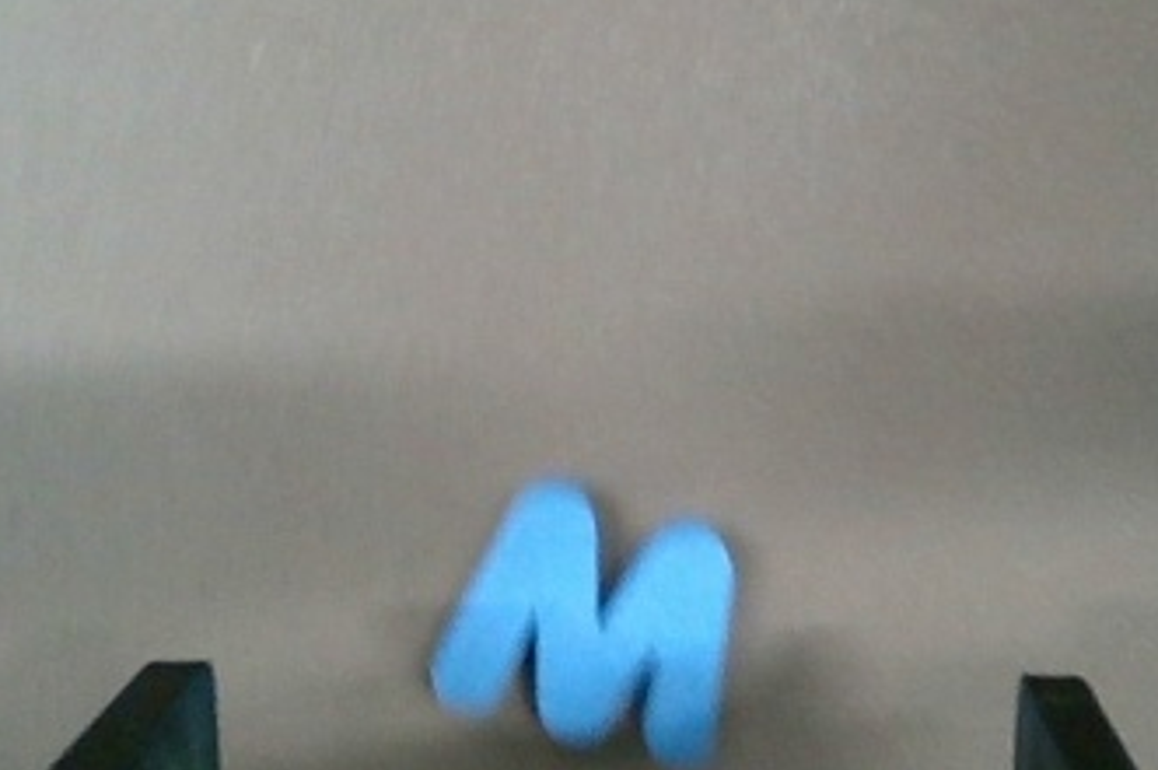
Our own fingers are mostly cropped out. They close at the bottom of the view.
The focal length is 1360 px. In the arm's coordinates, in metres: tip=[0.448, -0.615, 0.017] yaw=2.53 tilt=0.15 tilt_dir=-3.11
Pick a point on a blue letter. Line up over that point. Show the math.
Blue letter: pixel (533, 596)
Where the gripper would land: (611, 693)
Gap right in the image ≈ -0.010 m
Gap up in the image ≈ 0.014 m
Image right, in the arm's axes = (cos(yaw), sin(yaw)) = (cos(2.53), sin(2.53)) = (-0.819, 0.574)
Image up, in the arm's axes = (-sin(yaw), cos(yaw)) = (-0.574, -0.819)
Move = gap right × image right + gap up × image up = -0.010 × (-0.819, 0.574) + 0.014 × (-0.574, -0.819) = (0.000, -0.017) m
Target = tip + move = (0.448, -0.615) + (0.000, -0.017) = (0.448, -0.632) m
Length of the move = √(0.000² + (-0.017)²) = 0.017 m
Lined up before the move (within 0.02 m)? 0.017 < 0.02, so yes
